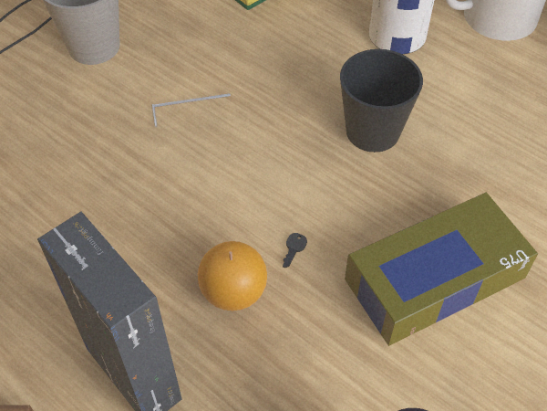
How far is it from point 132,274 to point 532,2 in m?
0.579

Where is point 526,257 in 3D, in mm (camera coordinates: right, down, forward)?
(220, 45, 681)

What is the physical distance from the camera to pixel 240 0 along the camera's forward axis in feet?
3.066

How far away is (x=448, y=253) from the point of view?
68.3 cm

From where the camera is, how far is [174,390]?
62.8 cm

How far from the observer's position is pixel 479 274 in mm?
670

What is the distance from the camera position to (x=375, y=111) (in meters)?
0.741

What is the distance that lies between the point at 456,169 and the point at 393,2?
19.1 cm

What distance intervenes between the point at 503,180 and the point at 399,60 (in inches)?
6.26

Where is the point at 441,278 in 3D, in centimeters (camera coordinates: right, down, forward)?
(14.4, 6.2, 66.8)

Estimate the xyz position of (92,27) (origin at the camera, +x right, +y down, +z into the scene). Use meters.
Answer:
(-0.193, -0.189, 0.829)

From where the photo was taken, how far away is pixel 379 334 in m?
0.686

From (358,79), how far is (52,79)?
34.2 centimetres

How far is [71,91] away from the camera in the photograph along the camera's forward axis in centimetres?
85.6

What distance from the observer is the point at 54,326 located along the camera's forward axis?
691mm

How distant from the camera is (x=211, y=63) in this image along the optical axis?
0.881 meters
